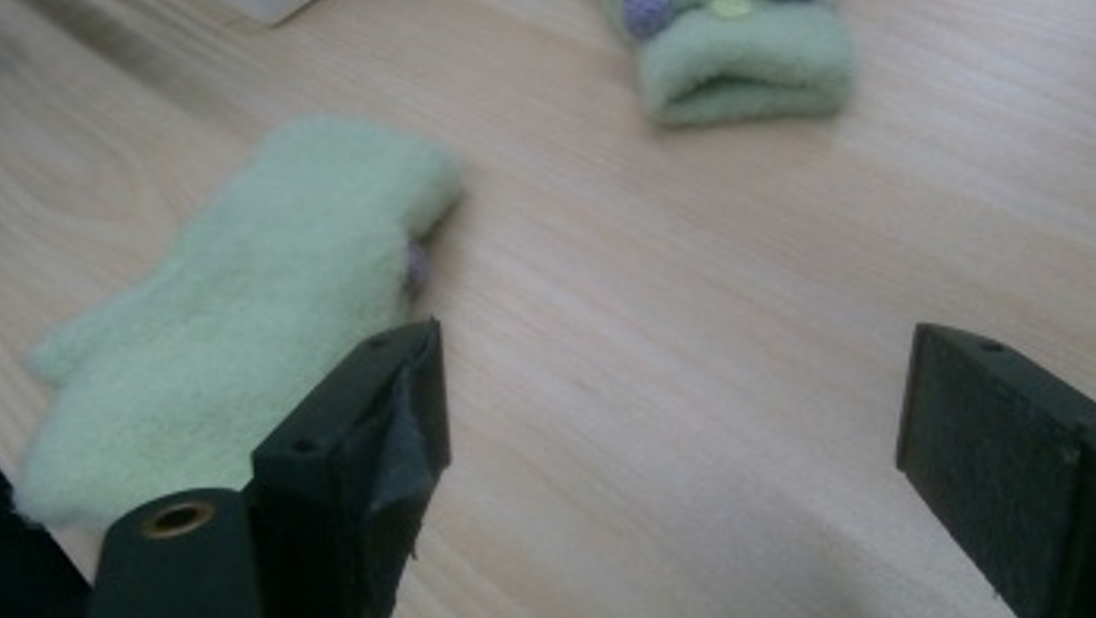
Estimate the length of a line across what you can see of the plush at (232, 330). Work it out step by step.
Actual size ≈ 11.4 cm
Edge pixels: (30, 515), (435, 146)
Size in pixels = sqrt((435 - 30)^2 + (515 - 146)^2) = 548 px
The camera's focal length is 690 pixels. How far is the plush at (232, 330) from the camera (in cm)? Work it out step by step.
Distance from the camera = focal length * actual size / size in pixels = 690 * 11.4 / 548 = 14.4 cm
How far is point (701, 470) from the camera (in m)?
0.141
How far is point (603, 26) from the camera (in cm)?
22.3
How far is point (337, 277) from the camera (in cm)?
14.7
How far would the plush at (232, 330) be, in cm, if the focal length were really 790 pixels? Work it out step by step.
Distance from the camera = focal length * actual size / size in pixels = 790 * 11.4 / 548 = 16.4 cm
